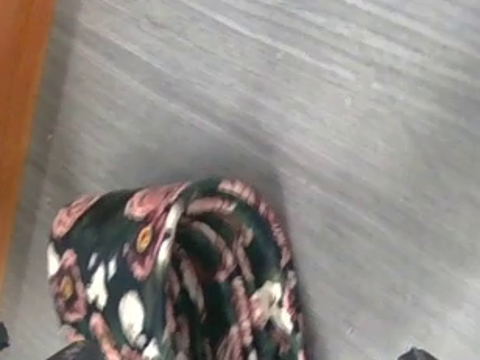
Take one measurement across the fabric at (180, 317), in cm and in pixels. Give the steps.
Real span ≈ 7.8 cm
Opposite edges: (72, 332), (298, 302)
Span in pixels = √((298 − 72)² + (332 − 302)²) = 228 px
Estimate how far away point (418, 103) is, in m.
0.194
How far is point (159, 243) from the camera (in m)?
0.200
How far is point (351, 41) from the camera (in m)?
0.201
